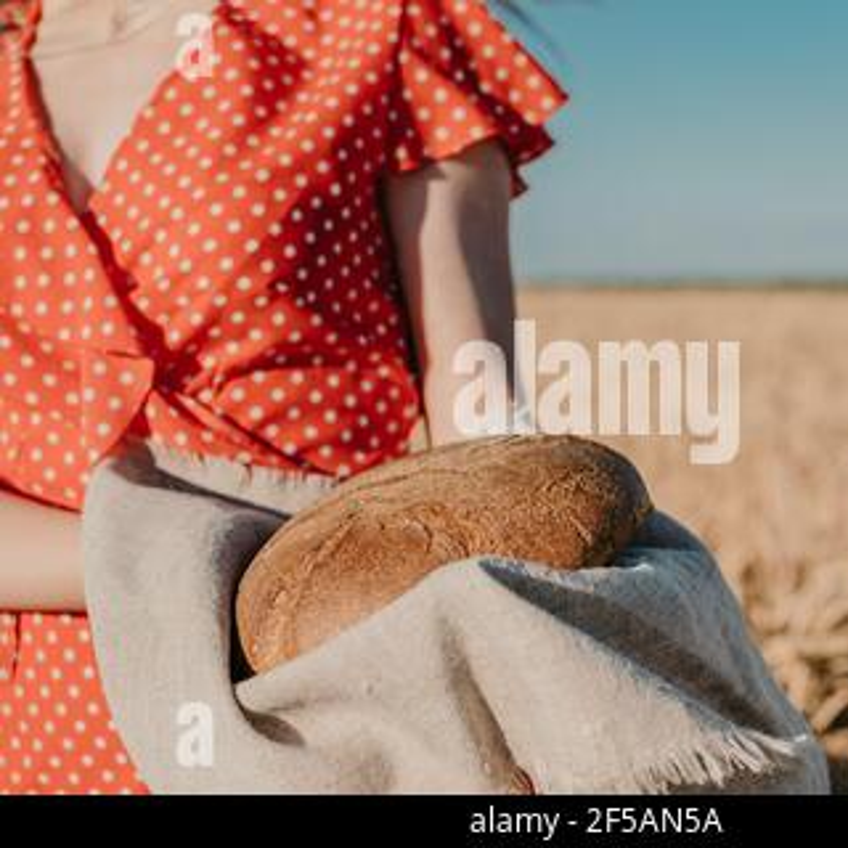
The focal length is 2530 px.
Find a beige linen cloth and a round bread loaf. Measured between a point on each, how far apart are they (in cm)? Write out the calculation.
Beige linen cloth: pixel (422, 663), depth ≈ 136.7 cm
Round bread loaf: pixel (433, 531), depth ≈ 142.6 cm
Difference across the image ≈ 6.9 cm
Depth difference = 142.6 − 136.7 = 5.9 cm
Total distance = √(difference across the image² + depth difference²) = √(6.9² + 5.9²) = 9.1 cm
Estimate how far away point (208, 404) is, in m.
1.718
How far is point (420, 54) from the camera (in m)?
1.778
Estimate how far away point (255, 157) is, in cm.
170.8
